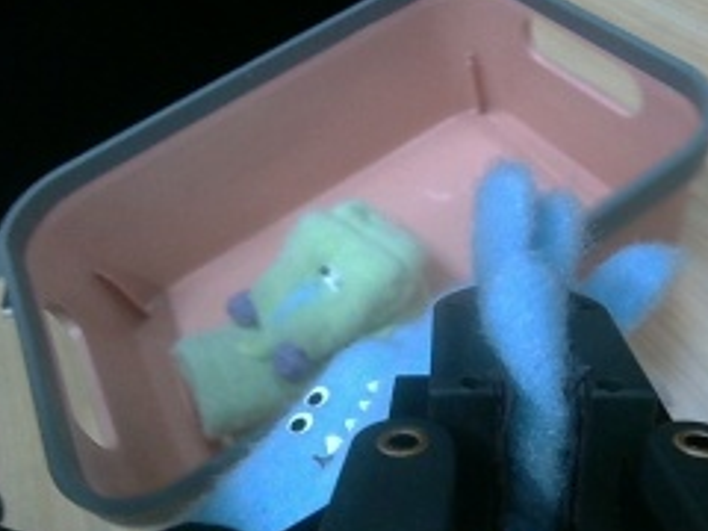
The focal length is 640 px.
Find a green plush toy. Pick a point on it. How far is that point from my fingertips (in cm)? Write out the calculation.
Where the fingertips would meet: at (501, 352), depth: about 11.2 cm
Green plush toy: at (340, 284), depth: about 27.2 cm
Forward = object depth - fingertip depth = 27.2 - 11.2 = 16.0 cm
Right of the fingertips: about -5.5 cm
Down from the fingertips: about -1.9 cm
Total distance = sqrt(forward^2 + right^2 + down^2) = sqrt(16.0^2 + (-5.5)^2 + (-1.9)^2) = 17.0 cm
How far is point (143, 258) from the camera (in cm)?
33.7
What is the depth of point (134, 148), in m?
0.303
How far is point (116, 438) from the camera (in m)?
0.250
